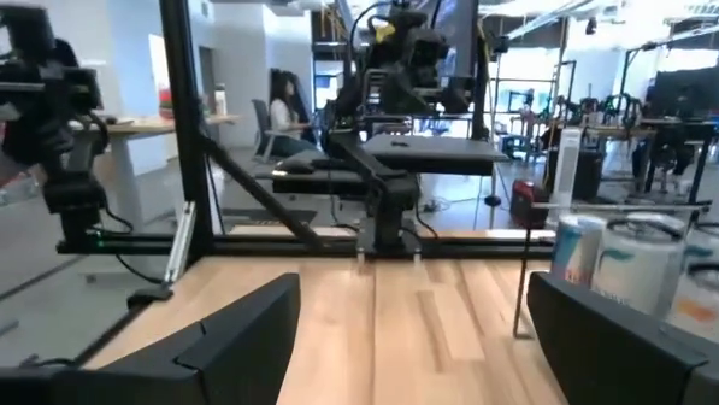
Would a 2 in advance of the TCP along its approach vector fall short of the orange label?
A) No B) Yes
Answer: B)
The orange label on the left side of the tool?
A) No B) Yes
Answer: A)
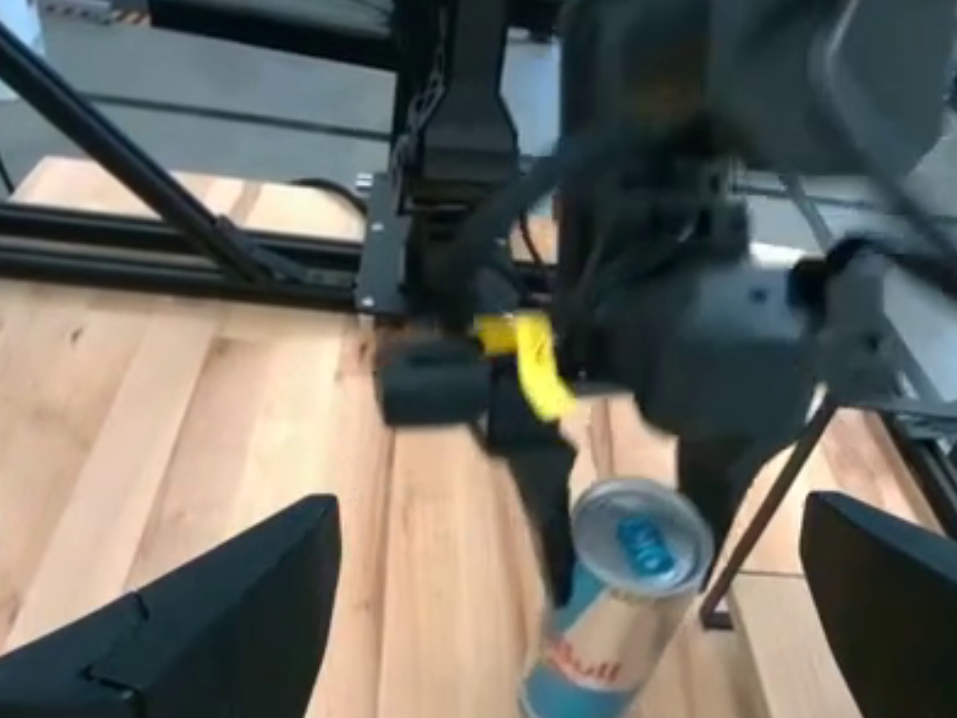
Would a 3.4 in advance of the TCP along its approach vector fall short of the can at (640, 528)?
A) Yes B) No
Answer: A)
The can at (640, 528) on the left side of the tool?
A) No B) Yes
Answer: A)
